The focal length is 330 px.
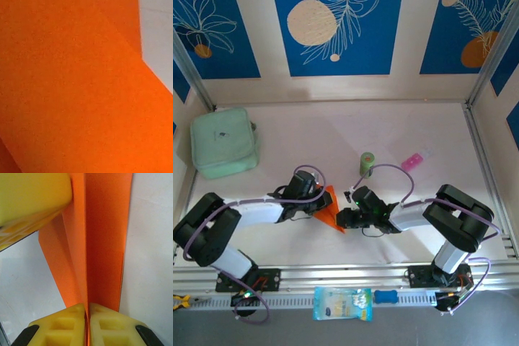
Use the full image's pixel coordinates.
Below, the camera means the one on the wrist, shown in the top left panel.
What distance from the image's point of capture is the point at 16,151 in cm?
7.6

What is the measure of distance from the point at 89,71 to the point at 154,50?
52 millimetres

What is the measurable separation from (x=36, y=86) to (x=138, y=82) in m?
0.023

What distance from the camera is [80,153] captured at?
7.7cm

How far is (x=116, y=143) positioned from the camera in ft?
0.261

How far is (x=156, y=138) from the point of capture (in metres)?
0.085

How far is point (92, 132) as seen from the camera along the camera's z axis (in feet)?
0.251

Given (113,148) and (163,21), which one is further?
(163,21)

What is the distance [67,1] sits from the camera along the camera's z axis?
72 mm

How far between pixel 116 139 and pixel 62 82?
0.019m

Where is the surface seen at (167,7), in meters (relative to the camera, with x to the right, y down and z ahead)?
(0.030, -0.029, 0.119)

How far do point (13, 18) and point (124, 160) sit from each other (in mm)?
41

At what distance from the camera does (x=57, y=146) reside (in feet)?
0.246

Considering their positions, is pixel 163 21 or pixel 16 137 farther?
pixel 163 21

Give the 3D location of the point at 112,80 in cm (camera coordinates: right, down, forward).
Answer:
(0.6, -0.1, 7.6)

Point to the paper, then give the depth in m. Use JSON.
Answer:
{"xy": [36, 84], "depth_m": 0.073}

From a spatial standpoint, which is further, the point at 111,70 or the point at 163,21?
the point at 163,21

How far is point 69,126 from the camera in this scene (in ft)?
0.246
